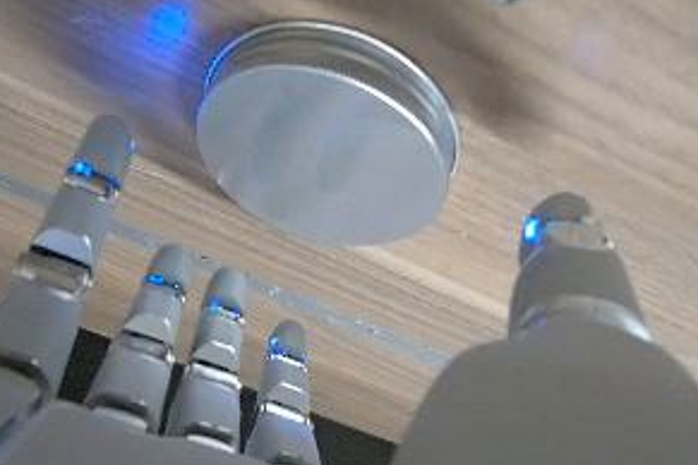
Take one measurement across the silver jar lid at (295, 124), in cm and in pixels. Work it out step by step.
Real size ≈ 7.6 cm
Edge pixels: (201, 101), (455, 164)
Size in the image = √((455 - 201)² + (164 - 101)²) = 262 px
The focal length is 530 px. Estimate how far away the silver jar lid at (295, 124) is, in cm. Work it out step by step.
Depth = focal length · real size / size in the image = 530 · 7.6 / 262 = 15.4 cm
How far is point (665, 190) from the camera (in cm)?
15.7
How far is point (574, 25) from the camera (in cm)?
12.2
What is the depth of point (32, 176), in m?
0.258
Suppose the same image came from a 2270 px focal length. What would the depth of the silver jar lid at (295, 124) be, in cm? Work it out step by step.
Depth = focal length · real size / size in the image = 2270 · 7.6 / 262 = 65.8 cm
